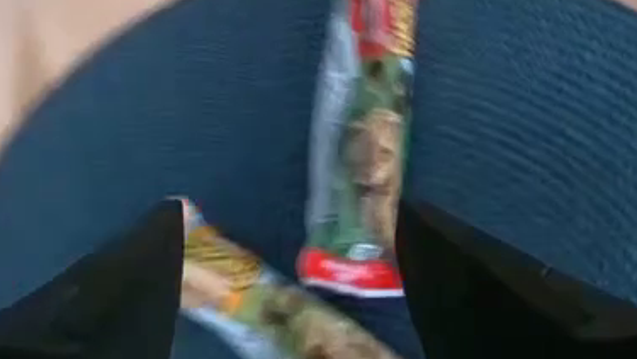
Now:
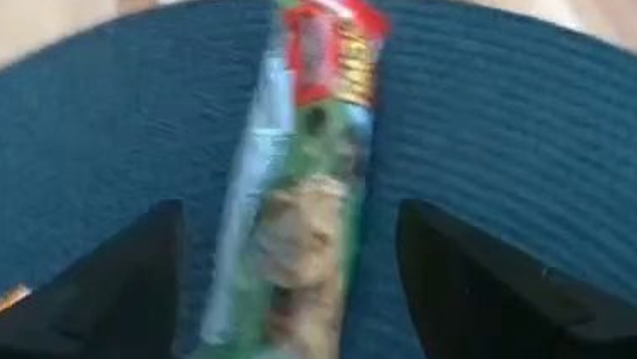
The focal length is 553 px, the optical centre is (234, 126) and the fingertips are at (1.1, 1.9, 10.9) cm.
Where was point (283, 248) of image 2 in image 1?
[360, 160]
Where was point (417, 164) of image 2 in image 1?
[447, 89]
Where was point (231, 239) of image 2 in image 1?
[326, 155]
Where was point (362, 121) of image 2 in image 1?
[409, 69]
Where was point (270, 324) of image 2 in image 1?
[357, 208]
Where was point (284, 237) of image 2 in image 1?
[360, 152]
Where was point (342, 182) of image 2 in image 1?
[398, 114]
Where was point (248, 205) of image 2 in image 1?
[333, 131]
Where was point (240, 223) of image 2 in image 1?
[328, 144]
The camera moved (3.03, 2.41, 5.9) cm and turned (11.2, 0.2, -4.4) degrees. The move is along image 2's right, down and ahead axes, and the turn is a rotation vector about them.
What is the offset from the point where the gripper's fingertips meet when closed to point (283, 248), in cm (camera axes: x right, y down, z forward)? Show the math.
In image 1: (360, 160)
Lens distortion: small
With the camera's turn undone = (360, 160) rotated by (-11.2, -0.2, 4.4) degrees = (355, 281)
Shift in x = 355 - 283 = 72 px
Pixels from centre = 355 - 234 = 121 px
Depth = (focal length * move right - pixels from centre * move ahead) / shift = (553 * 3.03 - 121 * 5.9) / 72 = (1675.59 - 713.9) / 72 = 961.69 / 72 = 13.4 cm
Right of the camera = (x - centre x) * depth / focal length = (283 - 234) * 13.4 / 553 = 1.2 cm
Down from the camera = (y - centre y) * depth / focal length = (248 - 126) * 13.4 / 553 = 3.0 cm
From the fingertips = (right, down, depth) - fingertips = (1.2, 3.0, 13.4) - (1.1, 1.9, 10.9) = (0.1, 1.1, 2.5) cm
Would closing now pinch that exact spot? no
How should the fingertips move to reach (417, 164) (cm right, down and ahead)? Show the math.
In image 1: (447, 89)
Lens distortion: small
With the camera's turn undone = (447, 89) rotated by (-11.2, -0.2, 4.4) degrees = (445, 214)
Shift in y = 214 - 164 = 50 px
Pixels from centre = 214 - 126 = 88 px
Depth = (focal length * move down - pixels from centre * move ahead) / shift = (553 * 2.41 - 88 * 5.9) / 50 = (1332.73 - 519.2) / 50 = 813.53 / 50 = 16.3 cm
Right of the camera = (x - centre x) * depth / focal length = (417 - 234) * 16.3 / 553 = 5.4 cm
Down from the camera = (y - centre y) * depth / focal length = (164 - 126) * 16.3 / 553 = 1.1 cm
From the fingertips = (right, down, depth) - fingertips = (5.4, 1.1, 16.3) - (1.1, 1.9, 10.9) = (4.3, -0.8, 5.4) cm
Would closing now pinch that exact spot? no
